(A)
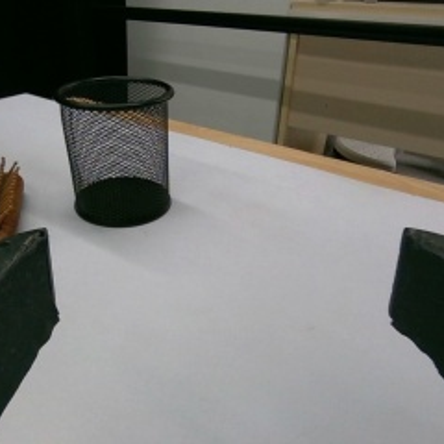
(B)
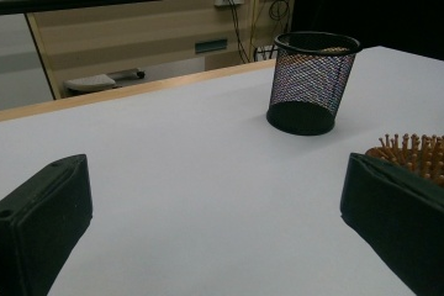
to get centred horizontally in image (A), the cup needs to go right.
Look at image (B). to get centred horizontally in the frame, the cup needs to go left.
